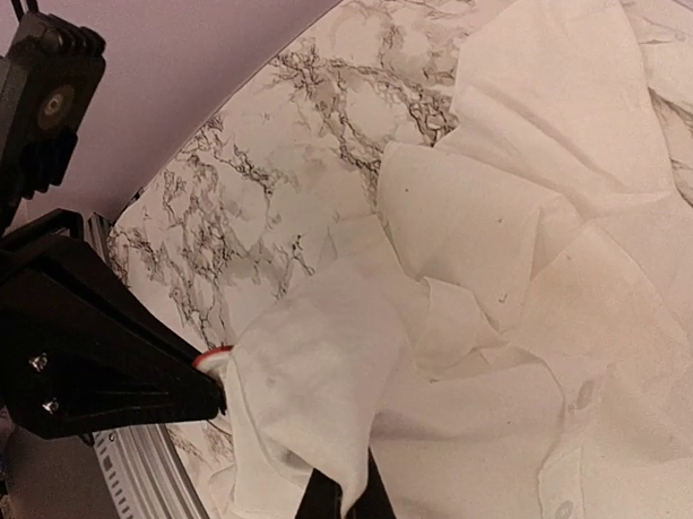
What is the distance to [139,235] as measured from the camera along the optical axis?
0.446 meters

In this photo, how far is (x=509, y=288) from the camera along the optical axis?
21.2 centimetres

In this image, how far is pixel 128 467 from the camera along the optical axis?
33.3 cm

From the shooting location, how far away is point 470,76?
0.316 metres

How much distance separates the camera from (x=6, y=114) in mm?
69

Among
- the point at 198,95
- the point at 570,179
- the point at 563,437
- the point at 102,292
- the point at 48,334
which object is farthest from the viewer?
the point at 198,95

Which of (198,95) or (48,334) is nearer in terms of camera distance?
(48,334)

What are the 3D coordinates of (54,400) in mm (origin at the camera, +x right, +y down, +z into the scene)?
(-102, 50, 104)

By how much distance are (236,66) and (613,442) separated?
0.574m

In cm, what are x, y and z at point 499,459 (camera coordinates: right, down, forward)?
(8.9, 11.5, 19.4)

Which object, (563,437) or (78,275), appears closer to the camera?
(78,275)

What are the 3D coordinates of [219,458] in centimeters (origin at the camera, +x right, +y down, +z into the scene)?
(-10.9, 17.3, 29.7)

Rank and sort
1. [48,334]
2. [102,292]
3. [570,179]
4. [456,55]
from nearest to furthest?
[48,334] < [102,292] < [570,179] < [456,55]

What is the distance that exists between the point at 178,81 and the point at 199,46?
2.21 inches

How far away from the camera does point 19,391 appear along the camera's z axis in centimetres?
9.6

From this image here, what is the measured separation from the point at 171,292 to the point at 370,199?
232mm

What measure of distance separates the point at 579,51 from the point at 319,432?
0.346m

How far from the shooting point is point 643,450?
155mm

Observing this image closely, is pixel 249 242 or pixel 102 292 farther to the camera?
pixel 249 242

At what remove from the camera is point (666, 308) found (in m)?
0.181

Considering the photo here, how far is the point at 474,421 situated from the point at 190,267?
311mm

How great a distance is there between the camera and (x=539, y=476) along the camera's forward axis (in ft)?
0.600

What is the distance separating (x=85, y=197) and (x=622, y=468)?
664 mm
